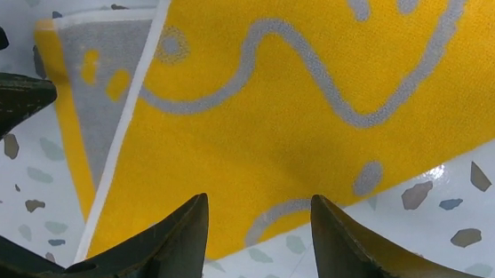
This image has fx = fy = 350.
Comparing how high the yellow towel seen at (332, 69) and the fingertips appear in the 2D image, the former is higher.
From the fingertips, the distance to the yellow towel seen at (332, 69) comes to 0.075m.
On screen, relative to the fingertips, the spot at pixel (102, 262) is lower.
